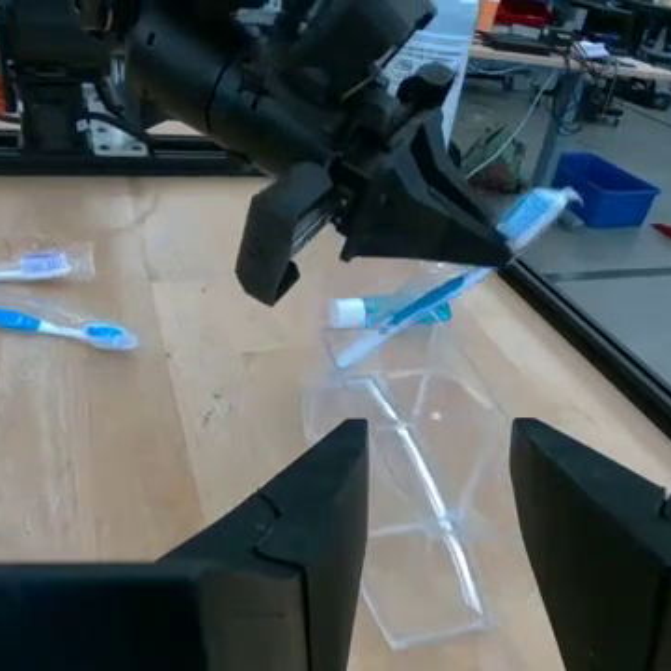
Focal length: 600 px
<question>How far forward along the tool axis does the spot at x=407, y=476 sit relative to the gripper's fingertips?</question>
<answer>Around 18.9 cm</answer>
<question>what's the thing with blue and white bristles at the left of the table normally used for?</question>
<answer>It's used for brushing teeth.</answer>
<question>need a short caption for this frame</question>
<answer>Robot arms handling wrapped toothbrushes on a wooden table</answer>
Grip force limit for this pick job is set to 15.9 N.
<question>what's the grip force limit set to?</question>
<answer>15.9 N</answer>
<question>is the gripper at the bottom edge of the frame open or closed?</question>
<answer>Open</answer>
